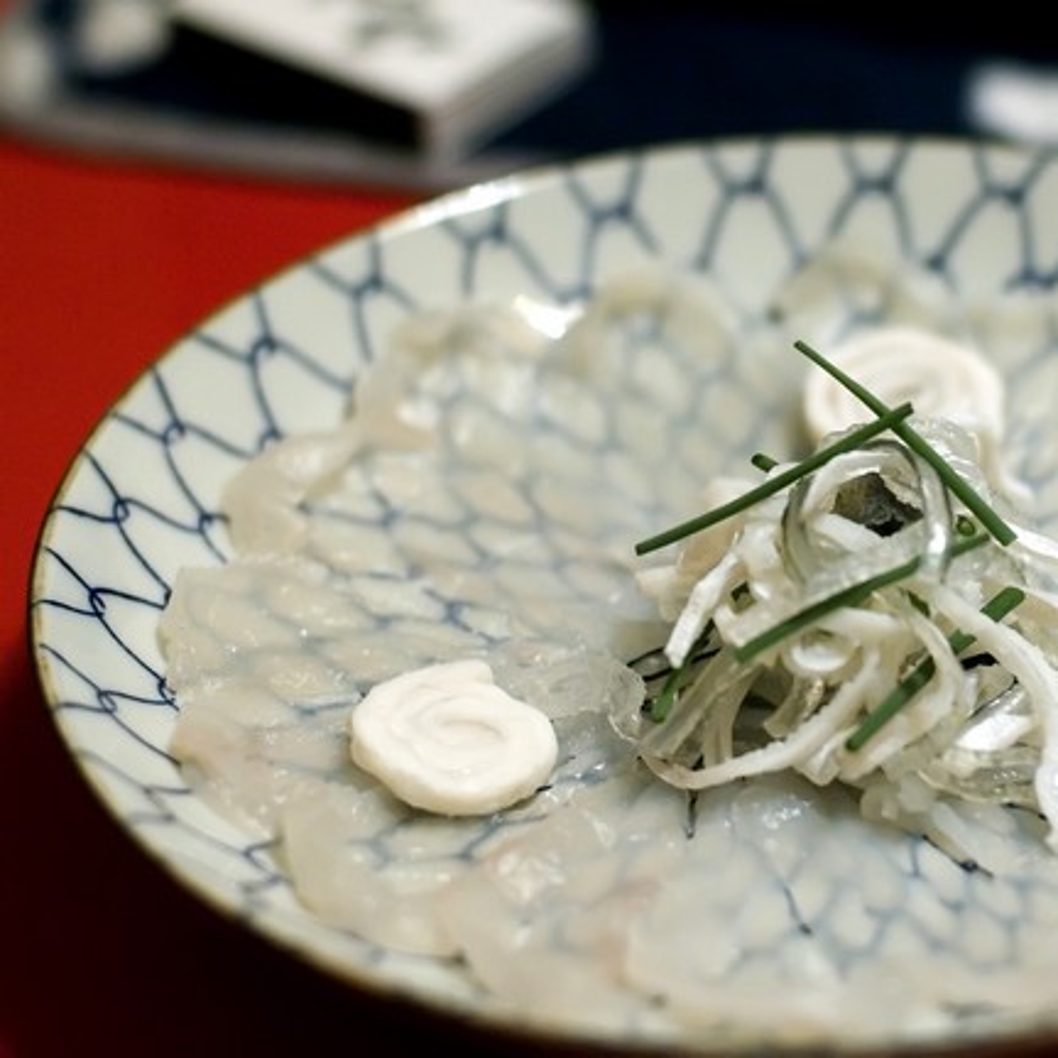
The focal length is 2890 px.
Find the depth of the green chive garnish at (780, 481).
[a] 17.7in [b] 1.7in [c] 3.7in [d] 8.1in
a
What's the range from the camera to the spot at pixel (787, 498)?
[a] 8.6in [b] 2.0in [c] 4.1in [d] 17.9in
d
Give me the range from the camera to the spot at pixel (652, 231).
[a] 37.5in [b] 22.2in
b
What's the depth to the spot at pixel (466, 446)?
[a] 30.3in [b] 20.6in
b
I'd like the distance from the camera to the spot at pixel (821, 150).
[a] 76.1in [b] 33.6in [c] 22.4in [d] 50.6in
c
Length of the straight line joining the green chive garnish at (780, 481) and the spot at pixel (821, 150)?
[a] 3.2in [b] 5.4in [c] 1.9in [d] 1.2in
b
